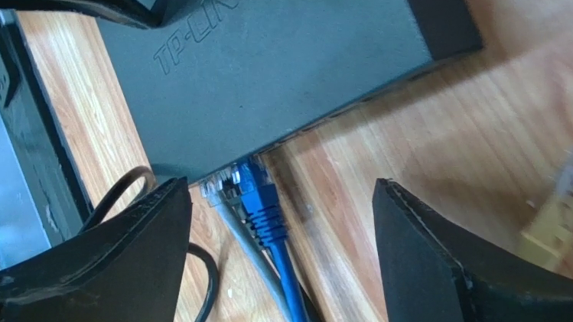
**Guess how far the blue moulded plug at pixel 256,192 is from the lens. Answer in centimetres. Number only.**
18.7

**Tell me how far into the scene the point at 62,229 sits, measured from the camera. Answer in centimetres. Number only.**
46.4

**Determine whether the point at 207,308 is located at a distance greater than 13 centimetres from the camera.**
Yep

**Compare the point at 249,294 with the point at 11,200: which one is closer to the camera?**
point at 249,294

